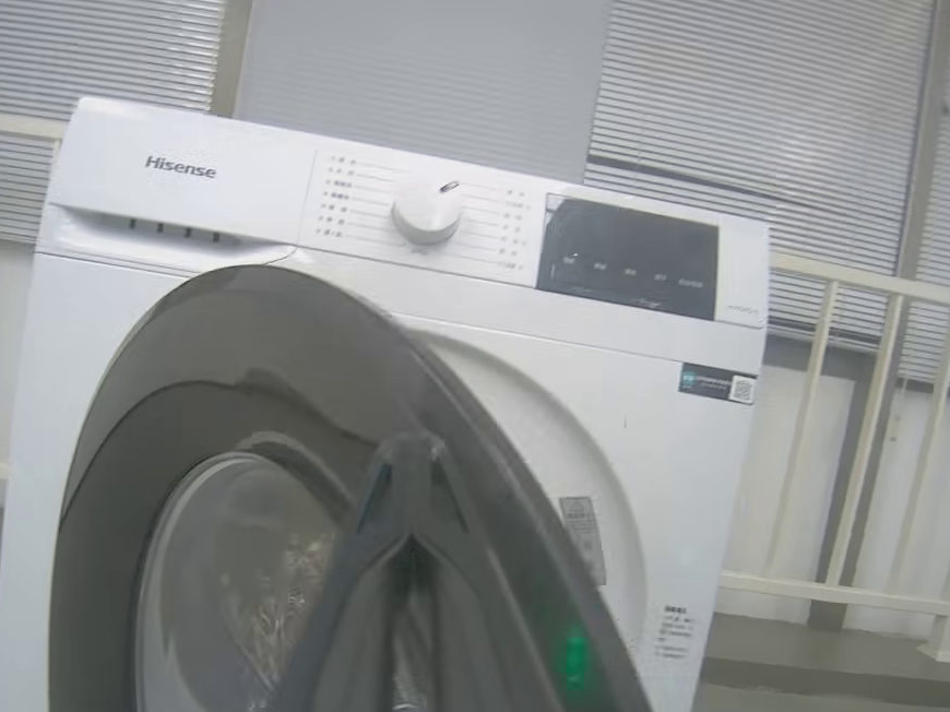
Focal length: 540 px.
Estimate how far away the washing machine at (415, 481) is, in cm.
43.7
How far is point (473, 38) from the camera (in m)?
1.079
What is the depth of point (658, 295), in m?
0.436
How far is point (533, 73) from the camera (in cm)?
108.8
